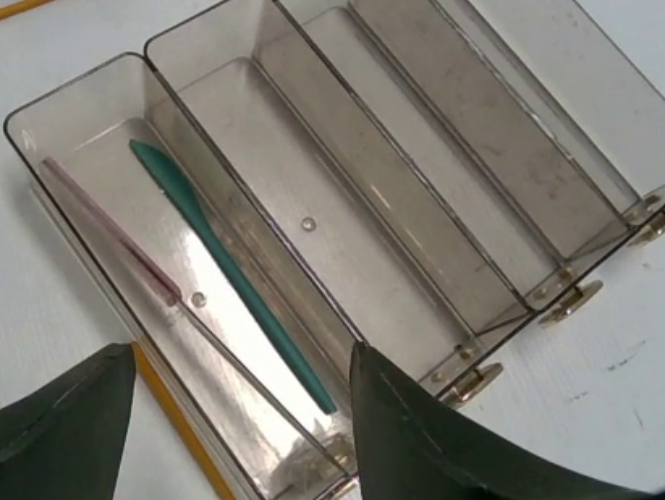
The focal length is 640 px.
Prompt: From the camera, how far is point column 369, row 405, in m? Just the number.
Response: 0.123

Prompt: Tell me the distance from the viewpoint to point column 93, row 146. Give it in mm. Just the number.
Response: 354

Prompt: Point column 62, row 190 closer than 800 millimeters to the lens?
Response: Yes

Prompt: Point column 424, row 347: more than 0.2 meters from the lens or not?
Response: Yes

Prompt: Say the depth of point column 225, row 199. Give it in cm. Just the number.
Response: 33.6

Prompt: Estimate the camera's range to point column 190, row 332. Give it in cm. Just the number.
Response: 33.3

